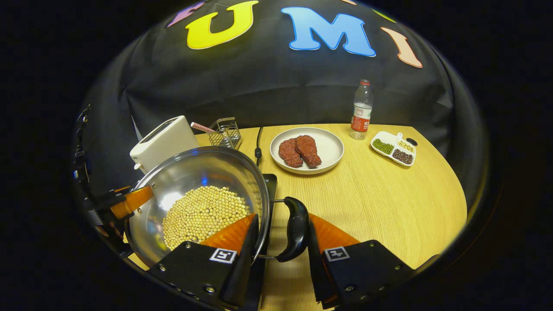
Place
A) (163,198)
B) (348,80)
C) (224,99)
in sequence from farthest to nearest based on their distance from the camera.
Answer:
(224,99) > (348,80) > (163,198)

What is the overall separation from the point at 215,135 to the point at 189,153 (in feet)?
0.698

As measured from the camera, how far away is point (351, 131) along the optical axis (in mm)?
424

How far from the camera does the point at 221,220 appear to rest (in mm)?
172

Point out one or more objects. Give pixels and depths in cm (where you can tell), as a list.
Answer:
- clear plastic bottle (360,110)
- divided dish (393,149): 32.6 cm

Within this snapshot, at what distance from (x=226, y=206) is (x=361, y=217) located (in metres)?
0.250

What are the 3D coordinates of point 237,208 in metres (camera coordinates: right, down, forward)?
(-0.058, 0.084, 0.187)

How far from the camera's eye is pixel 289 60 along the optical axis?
373 millimetres

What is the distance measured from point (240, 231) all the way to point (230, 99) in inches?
20.95

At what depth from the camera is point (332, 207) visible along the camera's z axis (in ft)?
0.820

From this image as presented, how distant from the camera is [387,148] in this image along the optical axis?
0.338 m

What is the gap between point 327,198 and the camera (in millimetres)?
272

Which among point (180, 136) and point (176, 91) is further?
point (176, 91)

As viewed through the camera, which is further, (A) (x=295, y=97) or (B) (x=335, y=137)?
(A) (x=295, y=97)

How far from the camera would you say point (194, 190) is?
0.222 meters

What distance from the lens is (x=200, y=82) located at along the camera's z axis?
0.416m

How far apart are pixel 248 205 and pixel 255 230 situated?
0.250 ft

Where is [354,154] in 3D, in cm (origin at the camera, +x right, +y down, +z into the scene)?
(22.5, -1.3, 36.4)
